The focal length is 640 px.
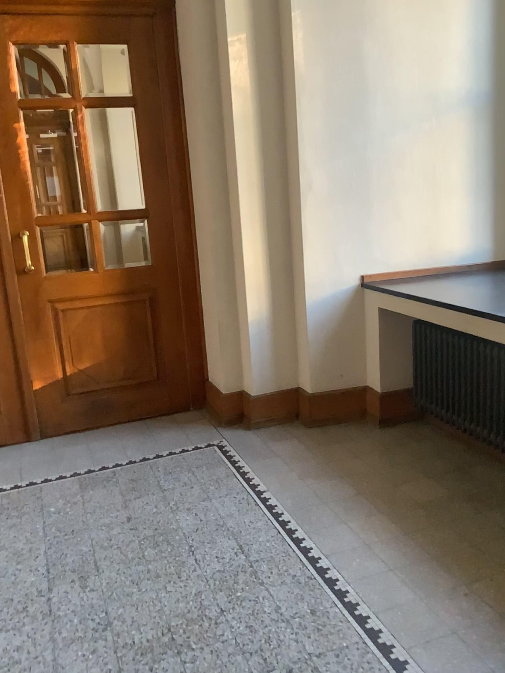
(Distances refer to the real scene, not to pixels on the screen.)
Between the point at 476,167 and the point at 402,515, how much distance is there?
2274mm

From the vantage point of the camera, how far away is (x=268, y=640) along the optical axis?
2.23 m

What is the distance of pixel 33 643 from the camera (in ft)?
7.54

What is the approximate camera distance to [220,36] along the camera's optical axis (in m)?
3.65

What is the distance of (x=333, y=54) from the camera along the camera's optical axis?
3.64m

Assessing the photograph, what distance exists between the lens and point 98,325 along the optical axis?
4238 mm

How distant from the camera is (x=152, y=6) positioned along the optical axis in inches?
153

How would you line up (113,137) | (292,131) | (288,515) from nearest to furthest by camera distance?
(288,515)
(292,131)
(113,137)

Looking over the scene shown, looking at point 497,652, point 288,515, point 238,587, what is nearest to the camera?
point 497,652

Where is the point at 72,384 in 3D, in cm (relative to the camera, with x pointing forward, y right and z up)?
(425, -120, -32)

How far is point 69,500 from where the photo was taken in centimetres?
332

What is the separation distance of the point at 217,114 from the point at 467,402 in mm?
2222

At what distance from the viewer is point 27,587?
2.62 m

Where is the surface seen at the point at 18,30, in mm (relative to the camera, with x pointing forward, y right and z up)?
(3673, -1374, 1796)

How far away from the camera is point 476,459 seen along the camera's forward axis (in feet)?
11.3

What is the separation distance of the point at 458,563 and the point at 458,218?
7.45 feet

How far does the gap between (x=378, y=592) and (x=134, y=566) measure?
1010 mm

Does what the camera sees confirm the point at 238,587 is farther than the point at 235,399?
No

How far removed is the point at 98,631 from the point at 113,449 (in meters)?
1.67

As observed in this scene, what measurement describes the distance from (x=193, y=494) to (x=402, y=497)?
1.05 m

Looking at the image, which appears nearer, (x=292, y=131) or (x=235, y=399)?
(x=292, y=131)

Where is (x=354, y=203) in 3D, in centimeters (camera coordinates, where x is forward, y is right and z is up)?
(387, 63, 82)

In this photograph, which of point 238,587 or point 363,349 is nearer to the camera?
point 238,587
